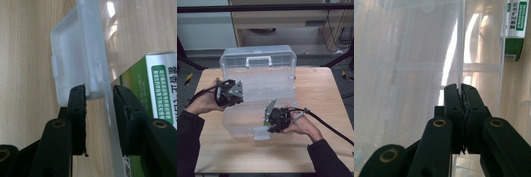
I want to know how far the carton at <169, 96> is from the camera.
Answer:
Around 3.8 inches.
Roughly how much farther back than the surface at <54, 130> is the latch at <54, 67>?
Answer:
By about 2.5 inches.
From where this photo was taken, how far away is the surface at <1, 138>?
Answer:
Looks like 7.1 inches.
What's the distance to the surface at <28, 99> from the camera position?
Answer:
Close to 7.3 inches.
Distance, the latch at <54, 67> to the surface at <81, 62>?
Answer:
About 1.1 inches.
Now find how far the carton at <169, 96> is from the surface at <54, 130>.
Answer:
Around 2.8 inches.
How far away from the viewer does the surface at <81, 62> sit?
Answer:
The surface at <81, 62> sits about 4.5 inches away.
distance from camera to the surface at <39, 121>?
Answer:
About 7.3 inches.
